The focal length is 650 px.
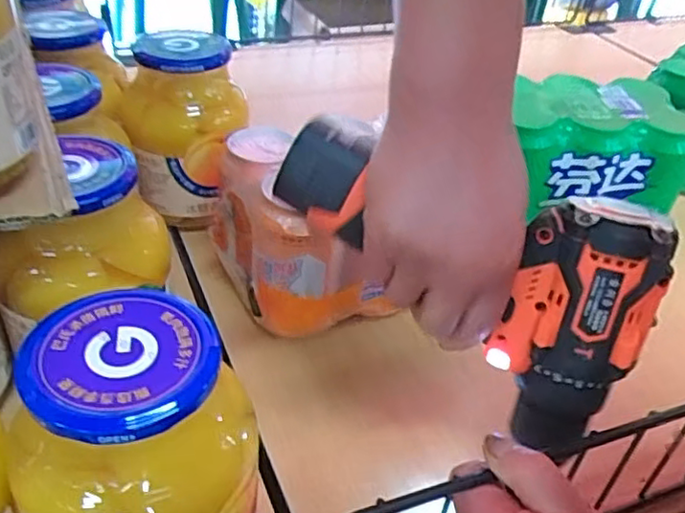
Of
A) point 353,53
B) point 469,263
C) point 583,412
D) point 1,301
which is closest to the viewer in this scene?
point 469,263

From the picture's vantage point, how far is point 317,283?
0.445 m

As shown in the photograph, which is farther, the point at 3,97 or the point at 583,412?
the point at 583,412

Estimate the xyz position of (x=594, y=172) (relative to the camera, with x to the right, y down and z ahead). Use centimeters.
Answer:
(21.9, -7.3, 57.4)

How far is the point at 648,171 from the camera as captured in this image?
583mm

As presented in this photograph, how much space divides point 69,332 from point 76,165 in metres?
0.142

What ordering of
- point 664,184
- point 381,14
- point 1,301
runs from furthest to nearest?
point 381,14 → point 664,184 → point 1,301

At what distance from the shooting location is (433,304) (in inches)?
12.57

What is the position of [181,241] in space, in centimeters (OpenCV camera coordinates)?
(-14.0, -1.3, 55.8)

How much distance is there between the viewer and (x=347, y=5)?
6.924 feet

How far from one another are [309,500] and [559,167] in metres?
0.358

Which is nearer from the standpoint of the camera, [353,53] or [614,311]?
[614,311]

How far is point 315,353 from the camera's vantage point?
0.469 meters

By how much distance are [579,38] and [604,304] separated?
962mm

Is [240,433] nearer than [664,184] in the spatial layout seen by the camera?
Yes

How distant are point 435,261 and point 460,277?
15mm

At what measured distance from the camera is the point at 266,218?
0.422m

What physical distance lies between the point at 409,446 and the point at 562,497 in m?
0.159

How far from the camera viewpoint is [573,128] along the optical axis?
1.887ft

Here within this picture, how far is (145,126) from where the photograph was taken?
0.520 metres

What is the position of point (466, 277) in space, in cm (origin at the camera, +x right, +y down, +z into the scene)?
(5.8, 1.0, 30.7)

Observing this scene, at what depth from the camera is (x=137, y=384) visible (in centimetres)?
24.2

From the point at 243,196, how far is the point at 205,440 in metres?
0.205
